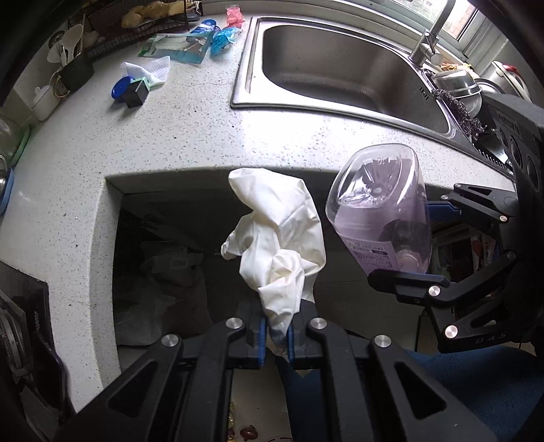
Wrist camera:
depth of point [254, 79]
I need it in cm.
approx. 23.4 centimeters
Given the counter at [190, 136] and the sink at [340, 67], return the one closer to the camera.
the counter
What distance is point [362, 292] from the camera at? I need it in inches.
approx. 36.8 inches
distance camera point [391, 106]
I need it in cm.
approx. 46.6 centimeters
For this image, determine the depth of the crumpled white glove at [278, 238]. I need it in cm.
approx. 10.3 centimeters
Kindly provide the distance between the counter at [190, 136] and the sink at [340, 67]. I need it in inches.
approx. 20.7 inches
